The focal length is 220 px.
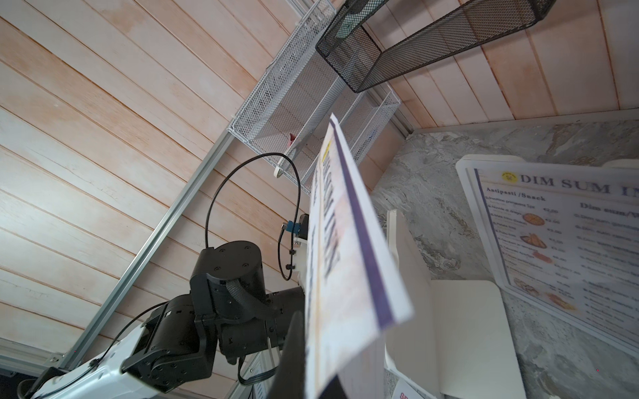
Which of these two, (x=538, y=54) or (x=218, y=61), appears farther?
(x=218, y=61)

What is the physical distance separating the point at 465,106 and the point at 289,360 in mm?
668

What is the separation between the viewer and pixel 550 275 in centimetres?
25.0

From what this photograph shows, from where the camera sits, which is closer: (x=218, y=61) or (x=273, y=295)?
(x=273, y=295)

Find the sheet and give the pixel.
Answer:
(345, 262)

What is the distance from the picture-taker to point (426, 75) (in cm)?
55.4

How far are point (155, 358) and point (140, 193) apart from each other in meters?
0.431

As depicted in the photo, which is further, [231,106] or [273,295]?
[231,106]

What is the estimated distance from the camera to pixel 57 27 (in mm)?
444

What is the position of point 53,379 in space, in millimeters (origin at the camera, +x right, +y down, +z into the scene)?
(-322, 218, 283)

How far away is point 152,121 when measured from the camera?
52.2 cm

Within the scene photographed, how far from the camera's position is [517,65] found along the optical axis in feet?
1.333

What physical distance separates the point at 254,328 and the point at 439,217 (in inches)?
16.63

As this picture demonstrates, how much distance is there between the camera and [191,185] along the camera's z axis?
55.3cm

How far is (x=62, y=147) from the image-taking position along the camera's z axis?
0.475 m

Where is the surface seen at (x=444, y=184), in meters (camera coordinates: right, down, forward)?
(0.314, -0.026, 0.506)

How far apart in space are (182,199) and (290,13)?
1.726ft

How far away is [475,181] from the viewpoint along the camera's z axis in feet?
0.831
